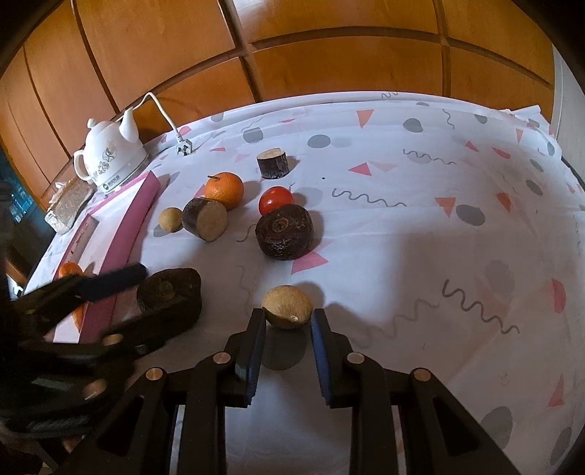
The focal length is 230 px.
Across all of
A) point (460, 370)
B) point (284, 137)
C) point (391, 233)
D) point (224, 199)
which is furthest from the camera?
point (284, 137)

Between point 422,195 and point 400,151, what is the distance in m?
0.087

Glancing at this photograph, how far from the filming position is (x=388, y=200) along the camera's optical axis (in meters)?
0.180

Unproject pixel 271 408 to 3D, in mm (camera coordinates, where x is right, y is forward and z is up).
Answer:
(-9, 100, -82)

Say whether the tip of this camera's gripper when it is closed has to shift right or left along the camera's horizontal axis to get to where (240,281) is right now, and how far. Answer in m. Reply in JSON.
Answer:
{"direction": "left", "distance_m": 0.035}

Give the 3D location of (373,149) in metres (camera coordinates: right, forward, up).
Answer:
(0.104, 0.237, 0.127)

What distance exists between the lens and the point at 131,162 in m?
0.381

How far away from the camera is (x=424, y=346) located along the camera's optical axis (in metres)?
0.103

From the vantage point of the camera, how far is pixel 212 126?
40.0 centimetres

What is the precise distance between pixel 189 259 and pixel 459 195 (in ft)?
0.851

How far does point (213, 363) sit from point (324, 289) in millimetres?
88

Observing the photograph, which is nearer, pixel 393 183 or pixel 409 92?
pixel 393 183

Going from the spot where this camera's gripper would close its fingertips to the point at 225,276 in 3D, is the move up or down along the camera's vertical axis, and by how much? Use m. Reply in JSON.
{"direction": "up", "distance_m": 0.020}

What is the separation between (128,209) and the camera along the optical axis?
0.222 metres

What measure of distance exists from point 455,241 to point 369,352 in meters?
0.109

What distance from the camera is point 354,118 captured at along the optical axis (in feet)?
0.850

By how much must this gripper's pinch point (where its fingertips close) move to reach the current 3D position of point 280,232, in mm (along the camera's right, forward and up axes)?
(-6, 24, 52)

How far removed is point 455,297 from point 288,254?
0.383 ft

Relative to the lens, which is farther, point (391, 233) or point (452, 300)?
point (391, 233)

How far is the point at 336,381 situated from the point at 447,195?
0.194m

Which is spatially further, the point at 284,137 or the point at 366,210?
the point at 284,137

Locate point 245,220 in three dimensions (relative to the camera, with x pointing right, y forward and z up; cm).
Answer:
(-3.9, 20.1, 3.1)

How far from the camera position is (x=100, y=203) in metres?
0.303

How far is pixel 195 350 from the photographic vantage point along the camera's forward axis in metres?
0.130

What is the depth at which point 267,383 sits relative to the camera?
0.110m

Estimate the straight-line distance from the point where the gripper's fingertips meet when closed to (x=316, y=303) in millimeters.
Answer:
20

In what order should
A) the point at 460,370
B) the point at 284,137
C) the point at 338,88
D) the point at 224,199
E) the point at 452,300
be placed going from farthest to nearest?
the point at 338,88
the point at 284,137
the point at 224,199
the point at 452,300
the point at 460,370
